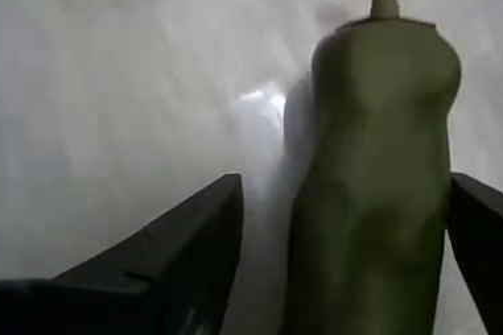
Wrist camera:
How far are the pincers' tips from the green pepper at (375, 158)? Answer in cm.
=> 2.2 cm
